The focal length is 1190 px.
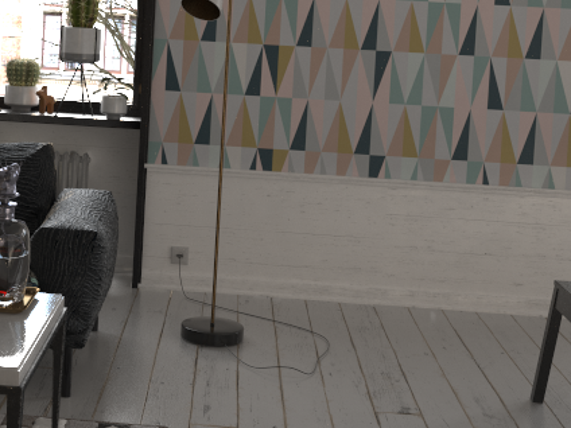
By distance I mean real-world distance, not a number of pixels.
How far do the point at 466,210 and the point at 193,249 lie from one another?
1293mm

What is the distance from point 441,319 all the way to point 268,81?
1331 millimetres

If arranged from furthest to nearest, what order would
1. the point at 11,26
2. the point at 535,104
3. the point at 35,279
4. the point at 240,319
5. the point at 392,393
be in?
1. the point at 11,26
2. the point at 535,104
3. the point at 240,319
4. the point at 392,393
5. the point at 35,279

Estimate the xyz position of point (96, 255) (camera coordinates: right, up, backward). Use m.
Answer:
(-0.65, -0.14, -4.11)

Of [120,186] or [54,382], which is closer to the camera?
[54,382]

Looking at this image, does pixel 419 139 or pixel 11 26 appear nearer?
pixel 419 139

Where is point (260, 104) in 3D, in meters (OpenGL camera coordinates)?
(-0.11, 0.52, -5.65)

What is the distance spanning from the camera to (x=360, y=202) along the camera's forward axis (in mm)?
5743

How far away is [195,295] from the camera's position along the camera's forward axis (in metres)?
5.70

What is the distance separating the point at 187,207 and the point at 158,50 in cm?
76

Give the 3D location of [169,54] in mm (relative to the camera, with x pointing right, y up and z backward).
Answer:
(-546, 749, -5592)

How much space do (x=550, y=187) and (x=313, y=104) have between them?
1158 millimetres

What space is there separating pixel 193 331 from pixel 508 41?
80.3 inches

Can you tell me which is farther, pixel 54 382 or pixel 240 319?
pixel 240 319

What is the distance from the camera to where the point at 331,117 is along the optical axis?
567 centimetres

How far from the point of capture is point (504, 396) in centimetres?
461

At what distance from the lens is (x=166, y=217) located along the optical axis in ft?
18.8

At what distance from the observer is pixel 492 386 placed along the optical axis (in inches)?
186

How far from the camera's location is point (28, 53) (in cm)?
3601

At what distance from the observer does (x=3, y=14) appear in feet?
117

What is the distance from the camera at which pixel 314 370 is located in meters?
4.69

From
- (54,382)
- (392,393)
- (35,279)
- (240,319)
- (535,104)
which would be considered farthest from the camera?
(535,104)

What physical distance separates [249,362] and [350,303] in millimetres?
1156
